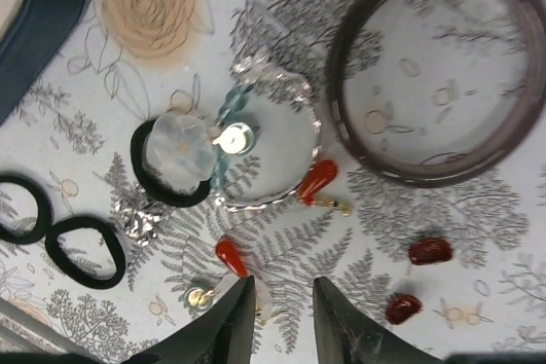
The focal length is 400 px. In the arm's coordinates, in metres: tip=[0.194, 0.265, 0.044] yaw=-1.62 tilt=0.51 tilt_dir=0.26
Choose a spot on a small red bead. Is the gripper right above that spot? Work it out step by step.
Small red bead: pixel (404, 304)
Where the gripper would land: (299, 244)
Gap right in the image ≈ 0.049 m
Gap up in the image ≈ -0.025 m
Image right, in the arm's axes = (cos(yaw), sin(yaw)) = (cos(-1.62), sin(-1.62)) = (-0.049, -0.999)
Image up, in the arm's axes = (-sin(yaw), cos(yaw)) = (0.999, -0.049)
Move = gap right × image right + gap up × image up = 0.049 × (-0.049, -0.999) + (-0.025) × (0.999, -0.049) = (-0.027, -0.048) m
Goal = tip + move = (0.194, 0.265) + (-0.027, -0.048) = (0.167, 0.217) m
Length of the move = √((-0.027)² + (-0.048)²) = 0.055 m
Lined up (within 0.02 m)? 0.055 ≥ 0.02, so no
